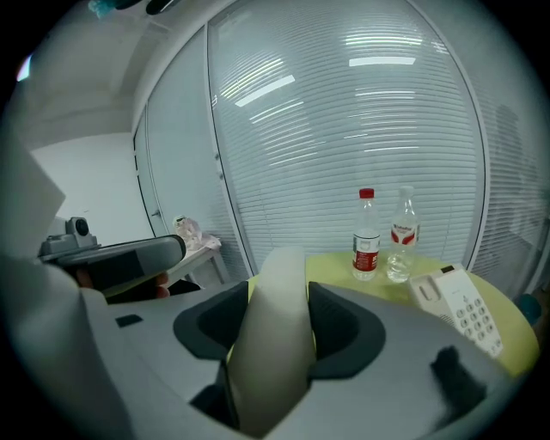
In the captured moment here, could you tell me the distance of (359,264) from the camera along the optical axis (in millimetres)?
278

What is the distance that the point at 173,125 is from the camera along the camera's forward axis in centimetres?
66.7

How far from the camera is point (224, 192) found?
60.3 centimetres

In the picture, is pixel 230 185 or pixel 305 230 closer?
pixel 305 230

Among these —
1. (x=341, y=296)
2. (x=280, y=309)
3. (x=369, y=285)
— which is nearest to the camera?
(x=341, y=296)

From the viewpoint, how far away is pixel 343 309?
0.062m

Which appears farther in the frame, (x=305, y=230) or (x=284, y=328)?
(x=305, y=230)

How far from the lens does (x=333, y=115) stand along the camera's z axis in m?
0.329

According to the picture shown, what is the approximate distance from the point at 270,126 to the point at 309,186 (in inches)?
10.73

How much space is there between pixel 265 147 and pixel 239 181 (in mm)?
200

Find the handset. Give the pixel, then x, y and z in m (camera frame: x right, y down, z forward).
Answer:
[275, 335], at (-0.001, 0.088, 0.077)

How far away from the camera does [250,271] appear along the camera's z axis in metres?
0.707

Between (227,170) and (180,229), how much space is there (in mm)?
423

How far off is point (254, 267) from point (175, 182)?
0.848 metres

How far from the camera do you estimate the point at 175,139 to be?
2.265 feet

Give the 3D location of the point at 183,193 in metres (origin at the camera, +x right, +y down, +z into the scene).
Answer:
(-0.662, -0.175, 0.803)

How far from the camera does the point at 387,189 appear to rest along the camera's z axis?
1.094 feet

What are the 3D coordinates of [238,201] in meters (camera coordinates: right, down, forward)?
(-0.187, -0.083, 0.625)
